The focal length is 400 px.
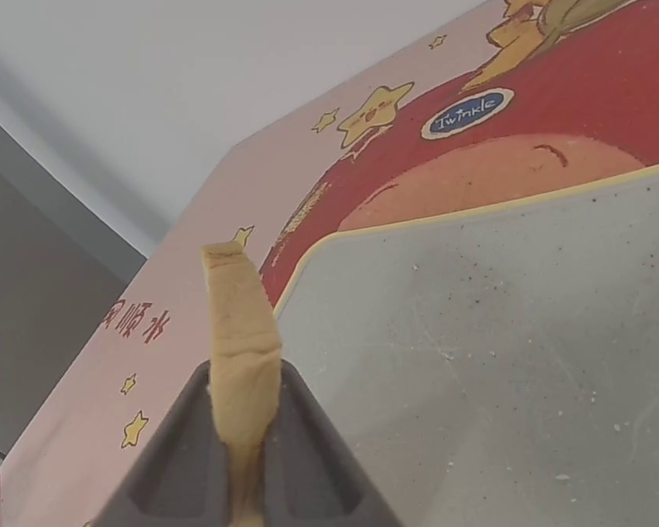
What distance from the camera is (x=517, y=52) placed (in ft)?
0.77

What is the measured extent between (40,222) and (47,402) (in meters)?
0.47

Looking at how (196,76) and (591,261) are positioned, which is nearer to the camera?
(591,261)

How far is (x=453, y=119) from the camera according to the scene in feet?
0.81

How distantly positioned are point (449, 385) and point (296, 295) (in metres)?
0.12

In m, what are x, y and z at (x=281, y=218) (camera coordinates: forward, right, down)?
(0.331, -0.039, -0.037)

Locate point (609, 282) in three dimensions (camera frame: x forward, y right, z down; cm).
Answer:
(12.5, 9.2, 1.0)

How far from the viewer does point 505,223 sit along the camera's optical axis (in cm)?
17.1

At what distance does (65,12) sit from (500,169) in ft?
2.29

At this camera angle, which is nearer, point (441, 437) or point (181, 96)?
point (441, 437)

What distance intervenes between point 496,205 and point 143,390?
275 millimetres

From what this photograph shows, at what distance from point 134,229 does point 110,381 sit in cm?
93.3

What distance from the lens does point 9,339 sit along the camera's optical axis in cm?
65.8

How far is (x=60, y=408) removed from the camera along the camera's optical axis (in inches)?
14.95

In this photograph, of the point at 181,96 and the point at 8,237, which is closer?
the point at 181,96

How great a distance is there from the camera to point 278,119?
537mm

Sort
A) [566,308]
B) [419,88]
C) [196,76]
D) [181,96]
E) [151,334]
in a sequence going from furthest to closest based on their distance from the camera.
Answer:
[181,96] > [196,76] > [151,334] > [419,88] > [566,308]

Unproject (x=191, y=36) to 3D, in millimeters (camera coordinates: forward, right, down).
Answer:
(457, -181, -302)

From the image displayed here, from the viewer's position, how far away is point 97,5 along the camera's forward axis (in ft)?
1.48

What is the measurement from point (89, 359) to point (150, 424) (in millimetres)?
231

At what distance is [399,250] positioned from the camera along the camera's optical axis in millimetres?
209

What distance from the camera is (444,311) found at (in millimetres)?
167

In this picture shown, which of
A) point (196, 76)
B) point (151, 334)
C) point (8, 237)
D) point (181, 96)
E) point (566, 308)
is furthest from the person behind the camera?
point (8, 237)
